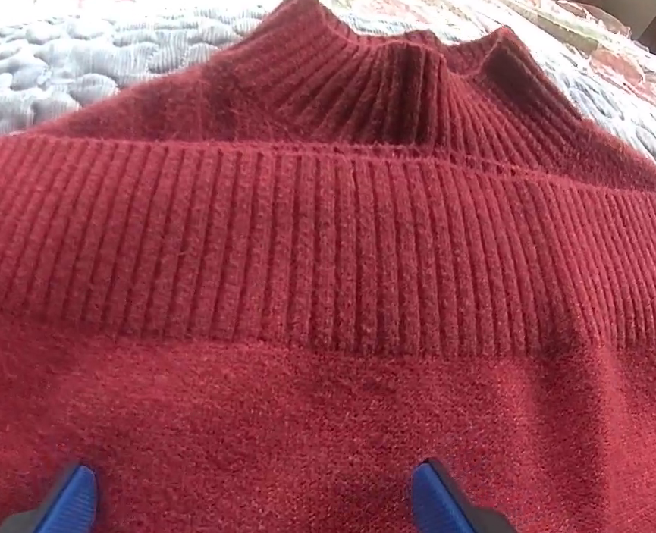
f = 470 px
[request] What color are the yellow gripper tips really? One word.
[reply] Blue
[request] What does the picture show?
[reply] A dark red knit sweater with ribbed edges lies folded on a pale quilted surface, with two blue gripper tips in front of it.
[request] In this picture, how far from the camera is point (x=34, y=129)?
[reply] around 5.7 in
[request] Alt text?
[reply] Folded red sweater on a quilted cover
